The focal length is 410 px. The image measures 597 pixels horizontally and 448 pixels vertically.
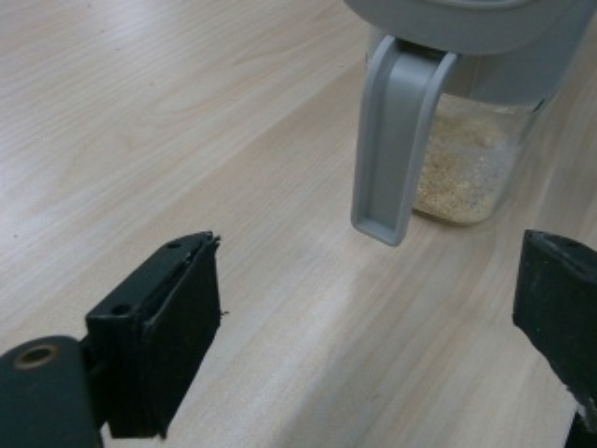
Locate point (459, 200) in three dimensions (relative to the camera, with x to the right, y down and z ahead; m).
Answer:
(0.071, -0.010, 0.172)

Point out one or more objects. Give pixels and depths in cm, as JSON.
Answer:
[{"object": "jar", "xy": [469, 159], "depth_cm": 15.6}]

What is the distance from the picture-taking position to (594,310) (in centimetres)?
6.7

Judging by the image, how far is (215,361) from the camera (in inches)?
6.21

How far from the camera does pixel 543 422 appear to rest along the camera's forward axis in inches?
5.21

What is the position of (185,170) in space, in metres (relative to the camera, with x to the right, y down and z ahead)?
(-0.061, -0.029, 0.226)

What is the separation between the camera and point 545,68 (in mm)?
121

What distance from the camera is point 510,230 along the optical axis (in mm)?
185

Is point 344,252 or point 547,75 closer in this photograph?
point 547,75

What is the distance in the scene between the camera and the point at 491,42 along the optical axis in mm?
102

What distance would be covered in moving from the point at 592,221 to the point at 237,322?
0.569 feet

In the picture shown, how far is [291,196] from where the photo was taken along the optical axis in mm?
209

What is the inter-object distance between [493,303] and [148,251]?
155 mm

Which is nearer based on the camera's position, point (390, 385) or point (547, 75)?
point (547, 75)

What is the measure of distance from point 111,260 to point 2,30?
0.275 meters

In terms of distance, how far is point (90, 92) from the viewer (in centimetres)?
28.1

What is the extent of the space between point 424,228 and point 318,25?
0.218m

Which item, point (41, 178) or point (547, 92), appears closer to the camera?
point (547, 92)
